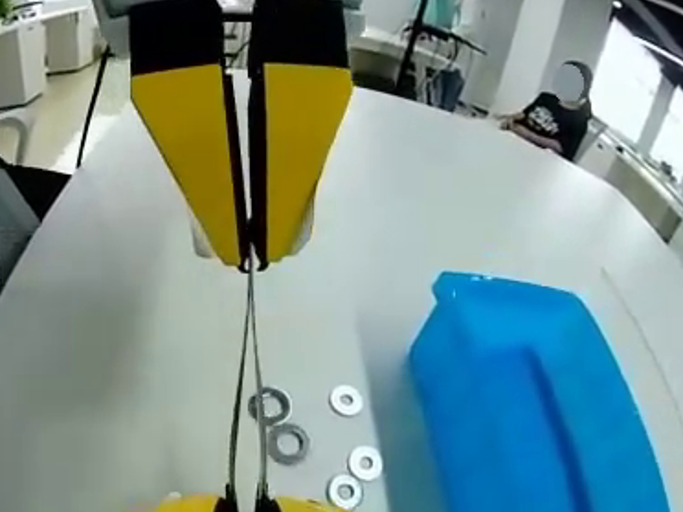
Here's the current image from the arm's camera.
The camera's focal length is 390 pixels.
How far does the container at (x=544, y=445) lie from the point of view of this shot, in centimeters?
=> That's 18cm.
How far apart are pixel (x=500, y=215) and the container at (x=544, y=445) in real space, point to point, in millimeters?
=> About 267mm, straight-line.
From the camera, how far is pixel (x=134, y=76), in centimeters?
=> About 7cm.
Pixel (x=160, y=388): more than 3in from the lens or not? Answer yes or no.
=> yes
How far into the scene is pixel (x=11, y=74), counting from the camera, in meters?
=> About 1.97m.
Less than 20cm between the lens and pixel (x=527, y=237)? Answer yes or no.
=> no
